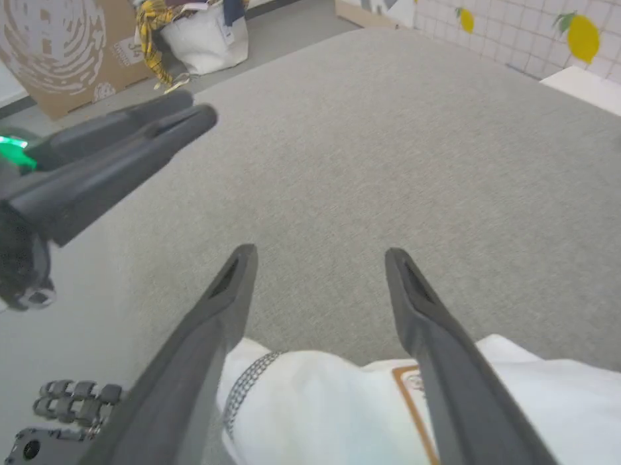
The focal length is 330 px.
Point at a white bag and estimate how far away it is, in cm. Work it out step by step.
Position in the image: (209, 45)
Edges: (175, 56), (245, 25)
Size in the image = sqrt((245 - 175)**2 + (56 - 25)**2) = 77 px
True size ~ 32.5 cm
Distance = focal length * true size / size in the image = 330 * 32.5 / 77 = 139.3 cm
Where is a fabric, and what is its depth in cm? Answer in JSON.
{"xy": [158, 12], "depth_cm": 117.0}
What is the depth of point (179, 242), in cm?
29.9
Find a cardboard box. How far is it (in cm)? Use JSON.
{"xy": [56, 30], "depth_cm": 121.9}
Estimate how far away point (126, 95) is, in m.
1.412
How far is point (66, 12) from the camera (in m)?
1.200
